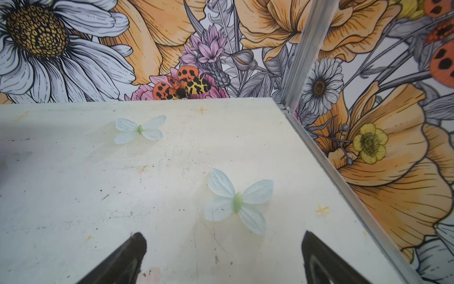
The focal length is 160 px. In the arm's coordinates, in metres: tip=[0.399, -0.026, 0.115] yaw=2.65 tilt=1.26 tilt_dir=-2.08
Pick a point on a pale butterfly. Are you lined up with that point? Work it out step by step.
Pale butterfly: at (232, 201)
Going straight down, the gripper lands at: (216, 277)
Error right in the image ≈ 0.022 m
Error up in the image ≈ 0.082 m
Image right, in the arm's axes = (cos(yaw), sin(yaw)) = (cos(2.65), sin(2.65)) = (-0.882, 0.472)
Image up, in the arm's axes = (-sin(yaw), cos(yaw)) = (-0.472, -0.882)
Move = error right × image right + error up × image up = 0.022 × (-0.882, 0.472) + 0.082 × (-0.472, -0.882) = (-0.058, -0.062) m
New position = tip + move = (0.399, -0.026) + (-0.058, -0.062) = (0.341, -0.088) m
Length of the move = √((-0.058)² + (-0.062)²) = 0.085 m
Lined up (within 0.02 m)? 0.085 ≥ 0.02, so no
